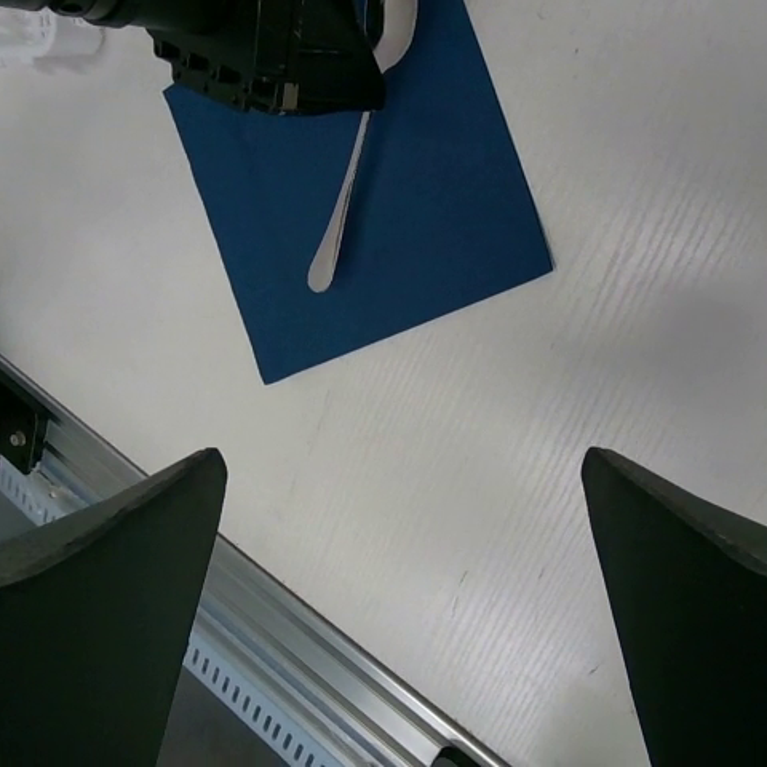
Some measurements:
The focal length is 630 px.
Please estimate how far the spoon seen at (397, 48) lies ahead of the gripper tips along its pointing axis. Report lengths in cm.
24.6
